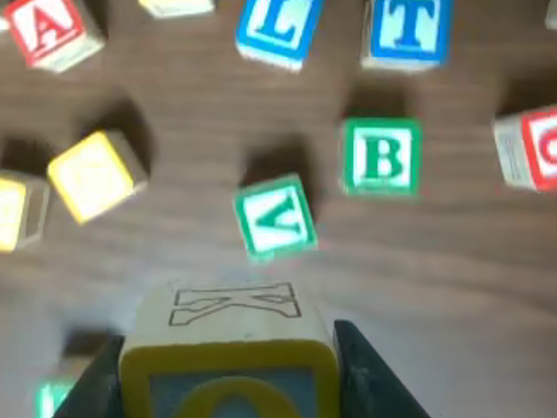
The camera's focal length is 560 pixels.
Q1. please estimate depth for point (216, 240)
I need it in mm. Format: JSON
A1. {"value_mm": 271}

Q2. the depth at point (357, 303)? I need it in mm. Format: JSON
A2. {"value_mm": 274}

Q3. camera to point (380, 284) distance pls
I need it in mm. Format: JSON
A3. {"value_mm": 273}

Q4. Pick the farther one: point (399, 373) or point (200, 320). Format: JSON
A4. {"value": "point (399, 373)"}

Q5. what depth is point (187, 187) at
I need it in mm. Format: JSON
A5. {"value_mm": 268}

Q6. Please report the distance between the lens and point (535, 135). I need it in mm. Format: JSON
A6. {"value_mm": 235}

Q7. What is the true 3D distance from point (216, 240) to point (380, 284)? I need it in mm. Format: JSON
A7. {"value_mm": 80}

